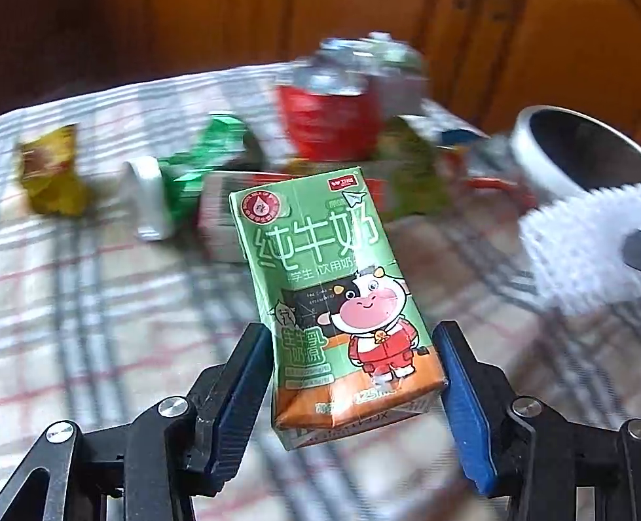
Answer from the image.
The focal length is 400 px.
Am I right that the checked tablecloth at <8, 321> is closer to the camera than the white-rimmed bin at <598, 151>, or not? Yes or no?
yes
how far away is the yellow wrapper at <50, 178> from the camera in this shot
Around 200 mm.
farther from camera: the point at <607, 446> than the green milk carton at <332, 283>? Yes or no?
no
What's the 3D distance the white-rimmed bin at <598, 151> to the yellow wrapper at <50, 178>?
Straight line: 533 mm.
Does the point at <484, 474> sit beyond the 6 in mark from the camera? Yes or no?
no
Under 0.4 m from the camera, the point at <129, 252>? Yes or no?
yes
